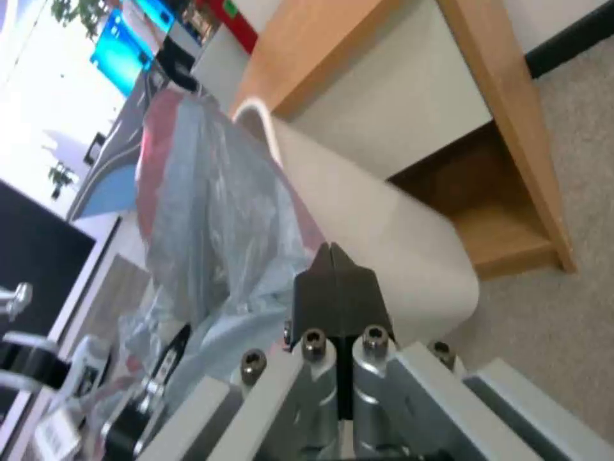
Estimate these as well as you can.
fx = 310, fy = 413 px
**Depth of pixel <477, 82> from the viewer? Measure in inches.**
About 12.8 inches.

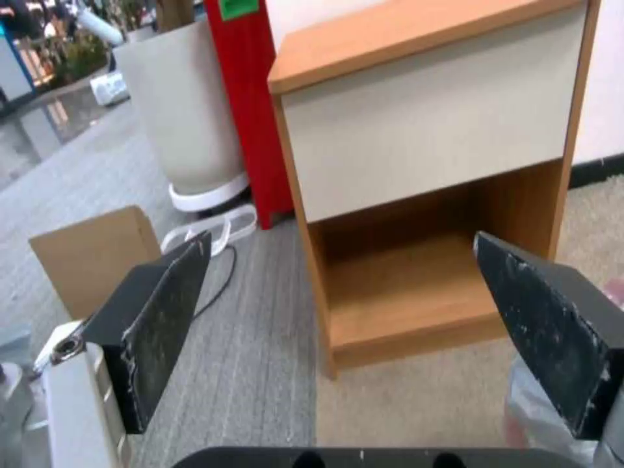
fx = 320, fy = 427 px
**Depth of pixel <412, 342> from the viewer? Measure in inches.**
About 23.3 inches.

